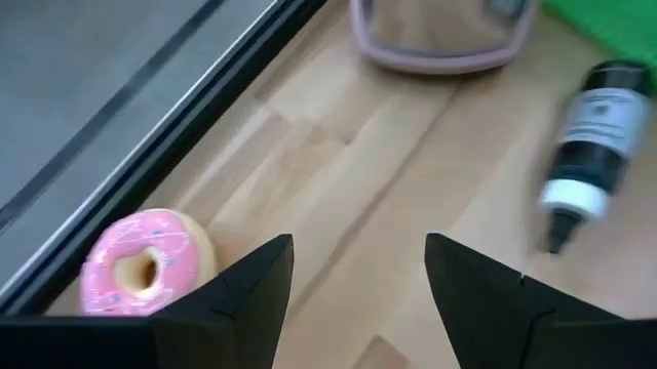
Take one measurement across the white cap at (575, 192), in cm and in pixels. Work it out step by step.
Actual size ≈ 1.6 cm
Edge pixels: (571, 210), (579, 181)
Apparent size = sqrt((579 - 571)^2 + (210 - 181)^2) = 30 px
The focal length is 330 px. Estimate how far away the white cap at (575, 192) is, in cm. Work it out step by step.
Depth = focal length * actual size / apparent size = 330 * 1.6 / 30 = 17.6 cm
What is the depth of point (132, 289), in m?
0.193
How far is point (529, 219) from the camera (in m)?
0.199
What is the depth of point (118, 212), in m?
0.229
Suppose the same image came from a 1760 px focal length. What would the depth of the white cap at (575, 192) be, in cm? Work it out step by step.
Depth = focal length * actual size / apparent size = 1760 * 1.6 / 30 = 93.9 cm
